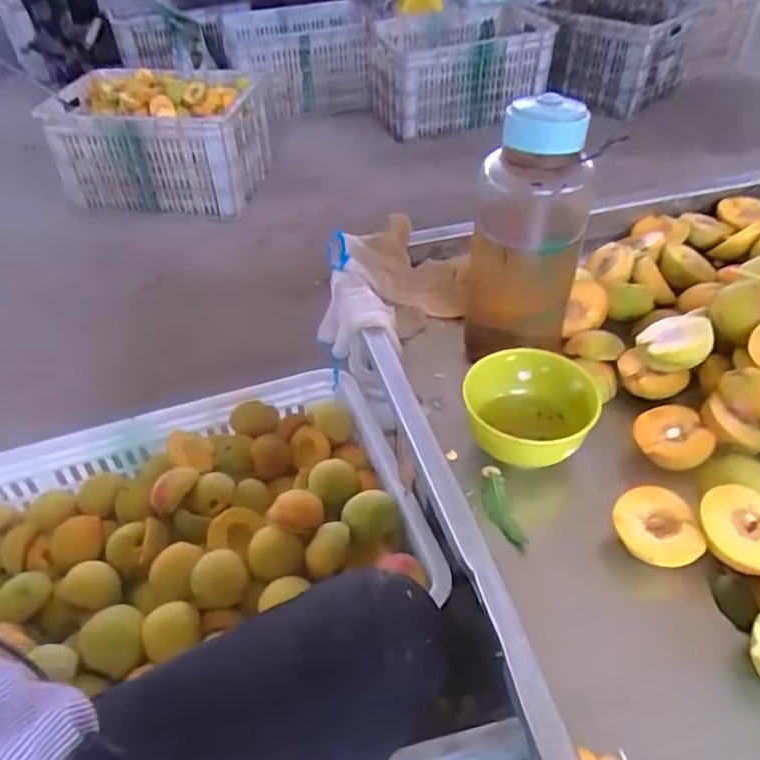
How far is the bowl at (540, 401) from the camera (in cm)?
55.0
